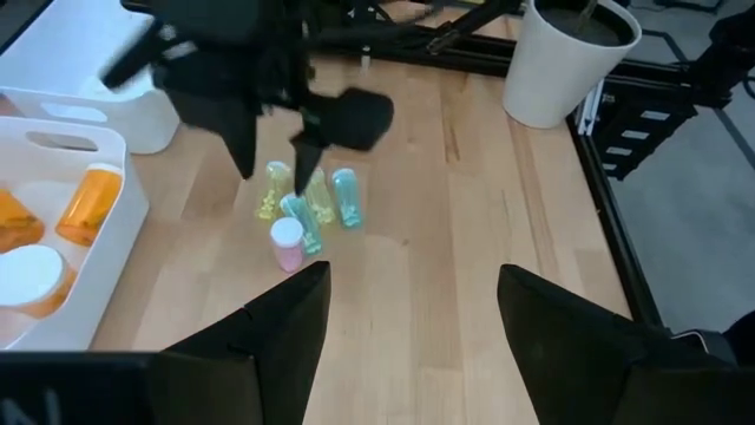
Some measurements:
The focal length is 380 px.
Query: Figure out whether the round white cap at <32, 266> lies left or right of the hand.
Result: left
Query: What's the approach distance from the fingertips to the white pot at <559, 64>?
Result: 15.2 in
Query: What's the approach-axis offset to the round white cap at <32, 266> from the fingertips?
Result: 5.7 in
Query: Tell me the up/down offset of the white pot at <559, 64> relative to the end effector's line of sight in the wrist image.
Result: 2.8 in up
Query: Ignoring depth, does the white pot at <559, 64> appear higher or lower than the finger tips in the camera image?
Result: higher
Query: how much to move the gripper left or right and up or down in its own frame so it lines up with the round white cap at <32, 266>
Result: 10.2 in left, 2.8 in down
